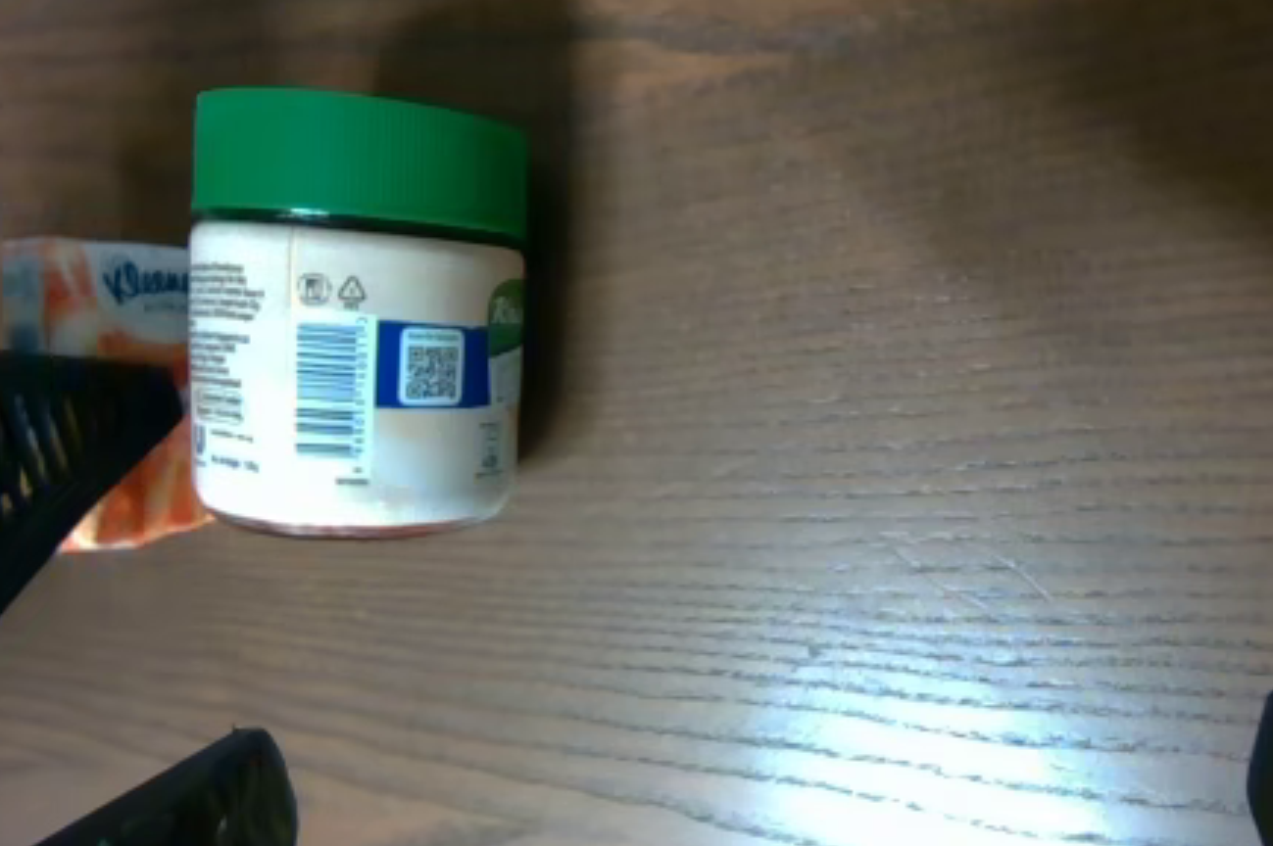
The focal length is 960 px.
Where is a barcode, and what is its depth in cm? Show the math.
Position in the image: (333, 345)
Endpoints: (332, 324), (332, 459)
Span in the image = 459 − 324 = 135 px
True span ≈ 2.5 cm
Distance from the camera = focal length × true span ÷ span in the image = 960 × 2.5 ÷ 135 = 17.8 cm
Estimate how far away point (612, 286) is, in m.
0.224
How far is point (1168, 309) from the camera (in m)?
0.182
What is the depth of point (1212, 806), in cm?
18.9
